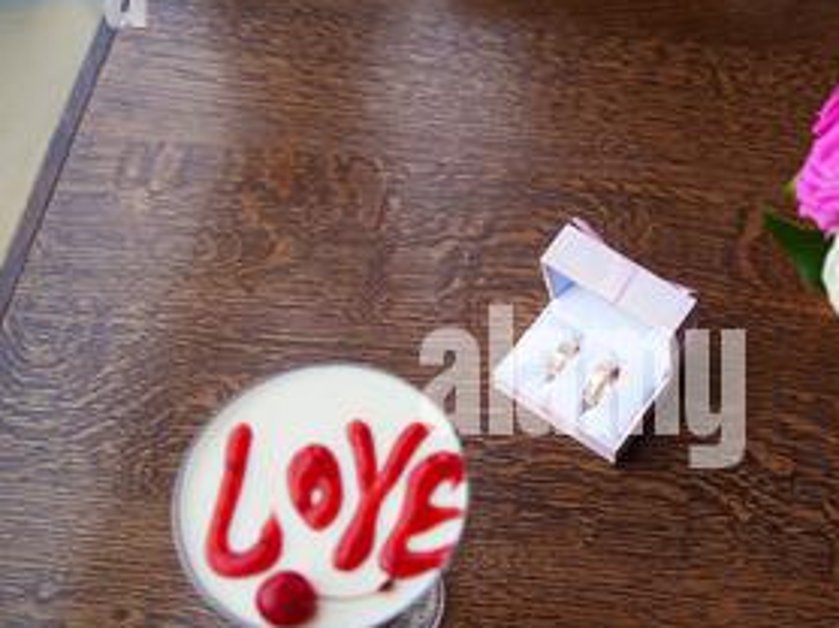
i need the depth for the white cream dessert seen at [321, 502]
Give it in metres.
The white cream dessert seen at [321, 502] sits about 0.568m away.
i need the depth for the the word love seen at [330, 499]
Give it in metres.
The the word love seen at [330, 499] sits about 0.568m away.
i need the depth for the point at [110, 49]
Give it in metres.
The point at [110, 49] sits about 0.721m away.
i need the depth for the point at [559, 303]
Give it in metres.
The point at [559, 303] sits about 0.648m away.
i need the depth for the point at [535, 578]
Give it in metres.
The point at [535, 578] sits about 0.608m away.
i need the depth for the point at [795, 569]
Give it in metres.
The point at [795, 569] sits about 0.606m away.
